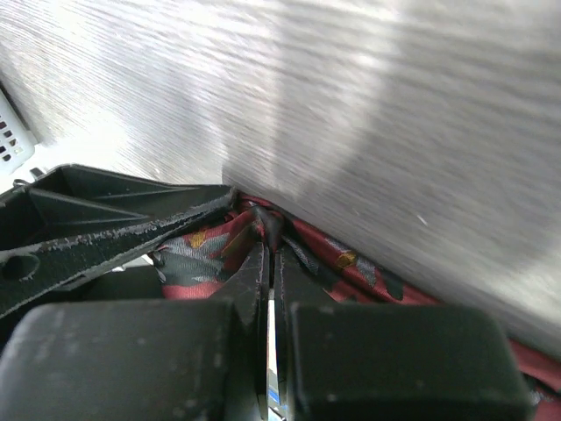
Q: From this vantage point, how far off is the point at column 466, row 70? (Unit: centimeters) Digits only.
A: 7.2
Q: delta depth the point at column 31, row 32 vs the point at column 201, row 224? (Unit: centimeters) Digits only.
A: 7.1
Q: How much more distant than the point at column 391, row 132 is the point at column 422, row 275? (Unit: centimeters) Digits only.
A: 2.2
